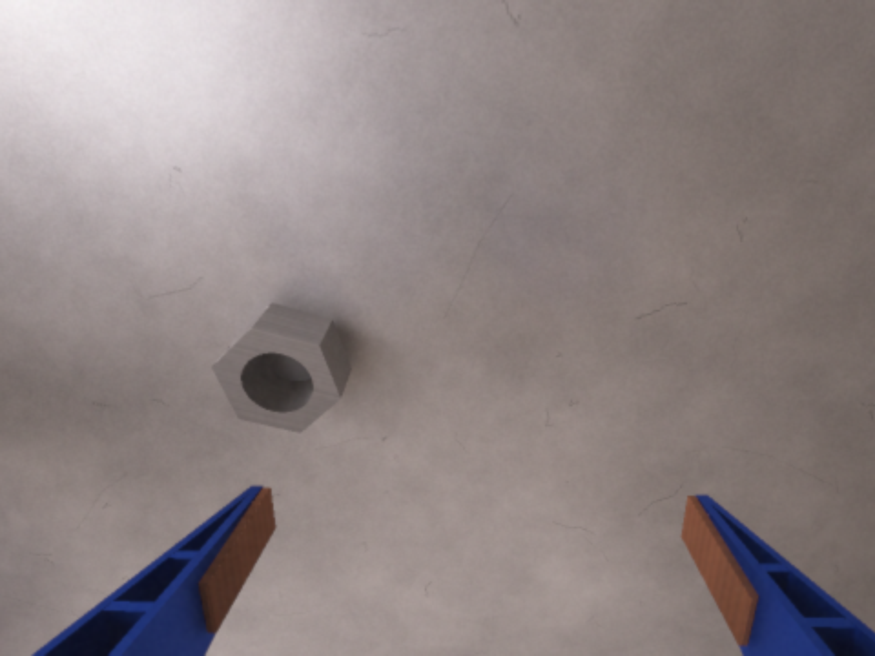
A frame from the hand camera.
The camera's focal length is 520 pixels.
### how far to strafe and how far to raise or lower to aim at the nut
Use a full sentence.
Pointing the fingers straight at the nut calls for a shift of 6.3 centimetres left and 0.5 centimetres up.

### What's the camera's distance to the nut? Use a full sentence.
The camera sees the nut at a depth of 16.3 centimetres.

### Operator here: in the gripper camera, should I jog up or down to aim at the surface at (500, 323)? Use a full sentence.
The gripper, to aim squarely at the surface at (500, 323), must move in the image up.

### how much left or right till im lined up with the surface at (500, 323)
Use a full sentence.
To line the gripper up with the surface at (500, 323), it needs to move 0.6 centimetres right.

